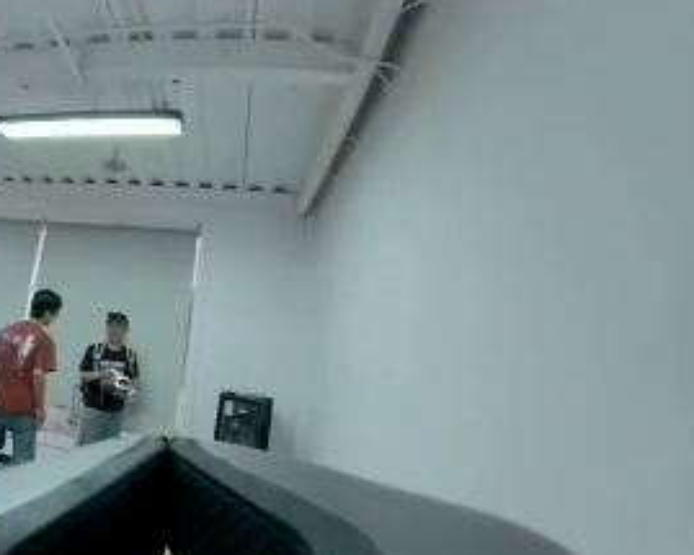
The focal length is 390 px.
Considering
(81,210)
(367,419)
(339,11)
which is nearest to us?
(339,11)

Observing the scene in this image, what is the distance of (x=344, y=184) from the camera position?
9.267 ft

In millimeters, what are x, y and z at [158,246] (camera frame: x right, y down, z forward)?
(-1719, -282, 3314)

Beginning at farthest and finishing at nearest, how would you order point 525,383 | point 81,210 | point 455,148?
point 81,210, point 455,148, point 525,383

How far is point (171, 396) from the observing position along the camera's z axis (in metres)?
3.09

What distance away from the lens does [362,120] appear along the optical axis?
7.968 feet

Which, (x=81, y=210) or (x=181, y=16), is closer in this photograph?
(x=181, y=16)

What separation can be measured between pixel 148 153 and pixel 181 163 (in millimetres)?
303

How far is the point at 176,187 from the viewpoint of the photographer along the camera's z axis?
3380mm

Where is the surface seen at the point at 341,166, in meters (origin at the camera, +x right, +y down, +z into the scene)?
(-0.012, -0.821, 2.937)

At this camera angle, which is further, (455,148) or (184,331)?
(184,331)

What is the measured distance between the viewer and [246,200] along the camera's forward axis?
356.9 cm

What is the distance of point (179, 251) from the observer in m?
3.36

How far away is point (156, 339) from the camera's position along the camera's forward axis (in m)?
3.17

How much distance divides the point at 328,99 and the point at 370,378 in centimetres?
161.2

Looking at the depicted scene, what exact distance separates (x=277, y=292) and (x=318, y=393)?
0.98 m

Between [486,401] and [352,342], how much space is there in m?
1.33

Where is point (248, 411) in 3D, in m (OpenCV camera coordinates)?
(-0.641, 0.965, 2.666)

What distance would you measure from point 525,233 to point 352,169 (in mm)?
1767

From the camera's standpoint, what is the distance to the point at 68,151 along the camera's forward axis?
8.124 feet

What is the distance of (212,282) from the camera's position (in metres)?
3.36

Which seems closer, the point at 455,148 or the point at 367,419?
the point at 455,148

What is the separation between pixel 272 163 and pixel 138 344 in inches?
78.99
